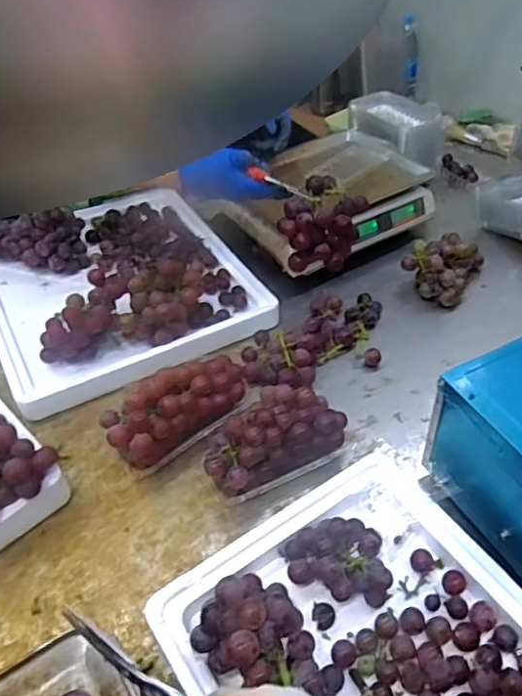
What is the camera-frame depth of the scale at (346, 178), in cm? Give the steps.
Edges: (257, 244), (424, 166)
True size across the line of sight ≈ 35.2 cm
Apparent size = √((424 - 257)² + (244 - 166)²) = 184 px
Focal length ≈ 580 px
Depth = focal length · true size / apparent size = 580 · 35.2 / 184 = 111.0 cm
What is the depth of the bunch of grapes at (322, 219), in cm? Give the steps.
Edges: (328, 176), (328, 272)
True size across the line of sight ≈ 13.5 cm
Apparent size = 272 - 176 = 96 px
Depth = focal length · true size / apparent size = 580 · 13.5 / 96 = 81.6 cm
